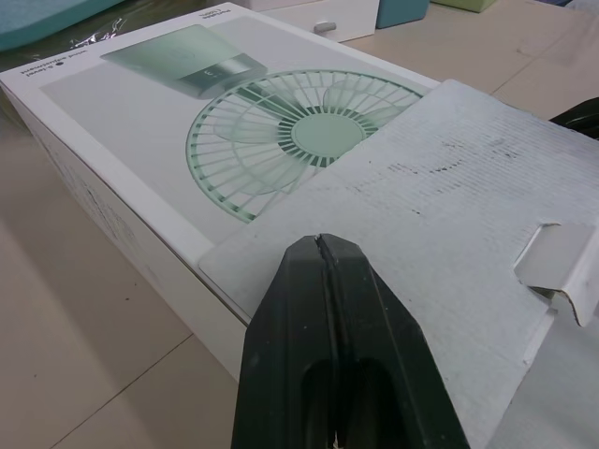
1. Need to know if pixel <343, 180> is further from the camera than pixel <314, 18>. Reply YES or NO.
NO
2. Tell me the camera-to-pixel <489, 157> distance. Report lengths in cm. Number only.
13.8
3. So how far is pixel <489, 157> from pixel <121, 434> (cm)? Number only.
17.8
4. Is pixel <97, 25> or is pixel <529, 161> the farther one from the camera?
pixel <97, 25>
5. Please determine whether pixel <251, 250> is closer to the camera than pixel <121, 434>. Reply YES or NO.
YES
